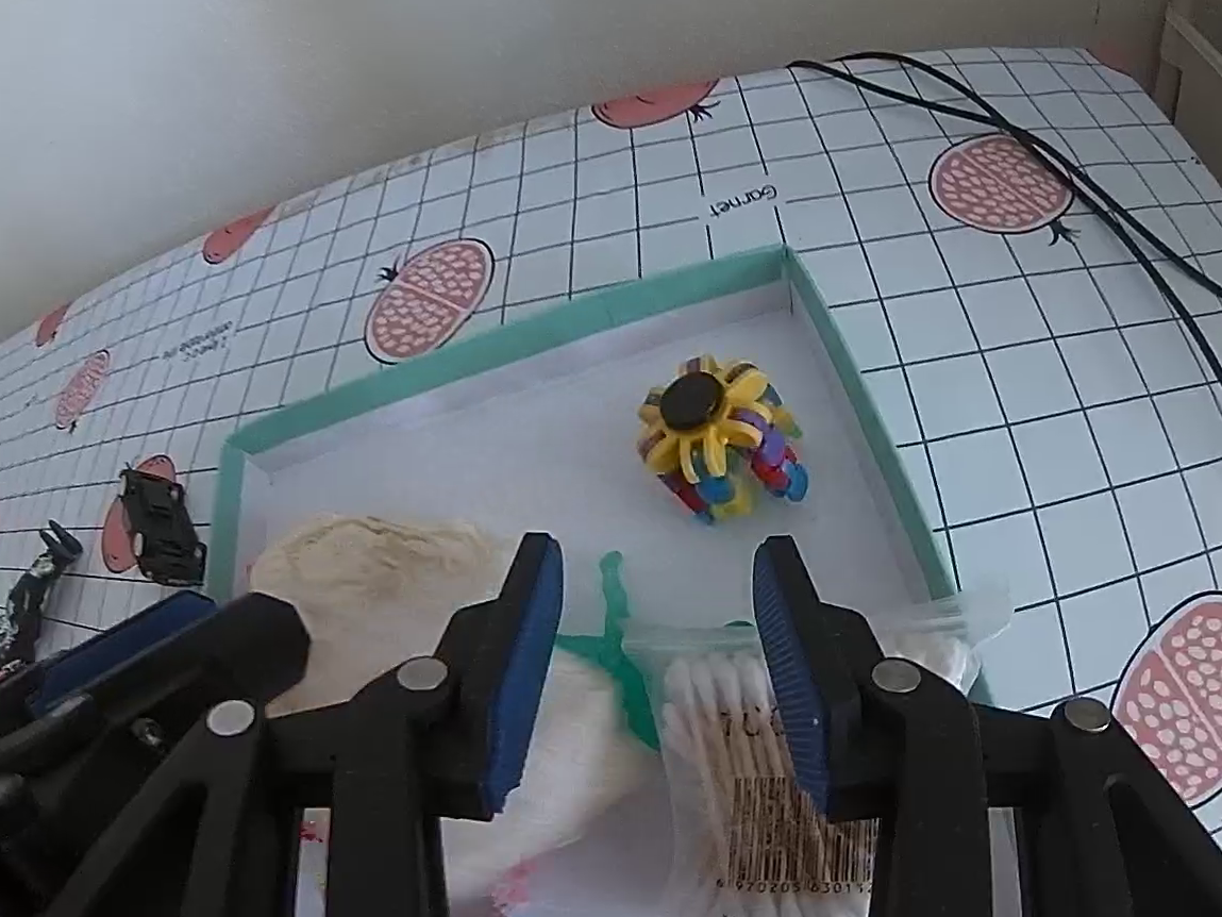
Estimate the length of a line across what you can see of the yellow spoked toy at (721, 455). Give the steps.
True size: about 4.7 cm
Edge pixels: (698, 356), (736, 515)
Apparent size = sqrt((736 - 698)^2 + (515 - 356)^2) = 163 px
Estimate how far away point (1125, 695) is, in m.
0.126
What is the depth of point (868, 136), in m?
0.269
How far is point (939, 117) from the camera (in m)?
0.266
